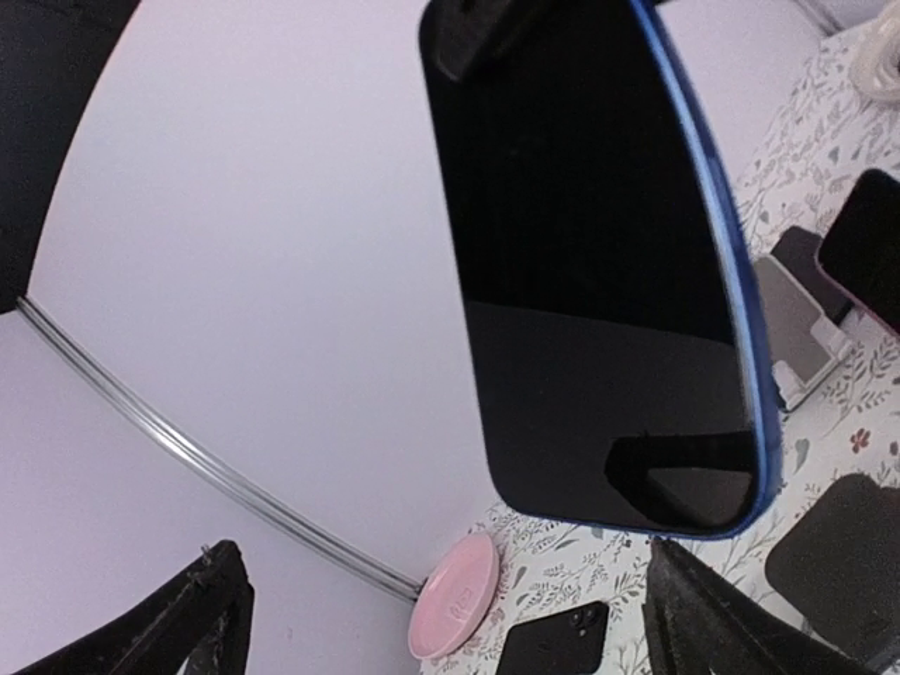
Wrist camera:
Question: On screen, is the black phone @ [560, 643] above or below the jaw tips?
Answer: In the shot, the black phone @ [560, 643] is below the jaw tips.

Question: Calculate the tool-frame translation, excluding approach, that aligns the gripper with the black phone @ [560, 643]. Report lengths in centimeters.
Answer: The gripper should go 10.2cm right and 32.1cm down.

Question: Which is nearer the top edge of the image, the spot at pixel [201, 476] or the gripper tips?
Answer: The spot at pixel [201, 476] is nearer the top of the image than the gripper tips.

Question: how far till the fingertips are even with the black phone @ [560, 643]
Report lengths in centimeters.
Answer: About 14.2cm, forward only.

